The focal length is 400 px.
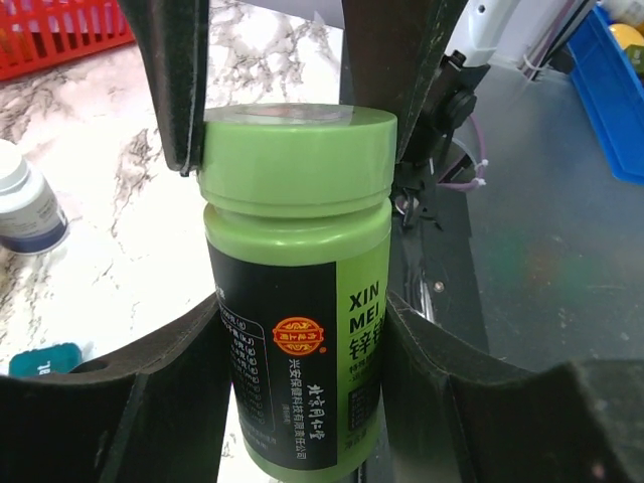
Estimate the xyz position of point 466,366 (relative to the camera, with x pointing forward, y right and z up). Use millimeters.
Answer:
(74, 27, -23)

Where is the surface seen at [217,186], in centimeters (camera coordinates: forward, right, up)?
(8.5, -2.3, 1.3)

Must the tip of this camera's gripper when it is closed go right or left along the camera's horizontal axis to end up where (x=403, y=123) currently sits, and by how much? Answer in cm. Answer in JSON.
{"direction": "right", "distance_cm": 2.6}

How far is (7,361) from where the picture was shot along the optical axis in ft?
0.905

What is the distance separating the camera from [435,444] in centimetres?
6.7

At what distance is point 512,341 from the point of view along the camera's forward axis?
0.385 meters

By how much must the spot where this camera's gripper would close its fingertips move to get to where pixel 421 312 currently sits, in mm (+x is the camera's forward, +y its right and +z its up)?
(231, 99, -45)

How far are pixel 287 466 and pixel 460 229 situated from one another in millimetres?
375

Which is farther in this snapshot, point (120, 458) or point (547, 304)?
point (547, 304)

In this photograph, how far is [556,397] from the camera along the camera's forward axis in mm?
37

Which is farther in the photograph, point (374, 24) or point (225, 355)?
point (225, 355)

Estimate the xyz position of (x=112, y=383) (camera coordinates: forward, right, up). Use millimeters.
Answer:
(61, -33, -21)

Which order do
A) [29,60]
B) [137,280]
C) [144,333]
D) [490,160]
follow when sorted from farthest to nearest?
[490,160] → [29,60] → [137,280] → [144,333]

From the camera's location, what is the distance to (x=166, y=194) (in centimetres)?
37.9

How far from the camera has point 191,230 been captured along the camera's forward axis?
0.365 m

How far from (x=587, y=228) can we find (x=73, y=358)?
1.854 feet

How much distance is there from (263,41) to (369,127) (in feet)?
1.771

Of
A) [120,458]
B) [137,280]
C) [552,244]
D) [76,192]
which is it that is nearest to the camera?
[120,458]

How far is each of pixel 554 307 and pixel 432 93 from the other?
0.261 metres

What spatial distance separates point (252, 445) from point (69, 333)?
24.1 cm

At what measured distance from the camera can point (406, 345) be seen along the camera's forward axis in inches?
3.58

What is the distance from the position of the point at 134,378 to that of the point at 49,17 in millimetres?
464

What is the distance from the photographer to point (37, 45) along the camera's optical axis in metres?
0.396

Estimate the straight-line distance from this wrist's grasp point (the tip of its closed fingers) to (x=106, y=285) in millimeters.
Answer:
243

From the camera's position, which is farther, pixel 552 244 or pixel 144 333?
pixel 552 244

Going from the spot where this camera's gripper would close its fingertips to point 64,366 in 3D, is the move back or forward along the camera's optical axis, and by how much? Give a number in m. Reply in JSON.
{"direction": "forward", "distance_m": 0.113}

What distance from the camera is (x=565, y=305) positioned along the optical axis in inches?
16.70
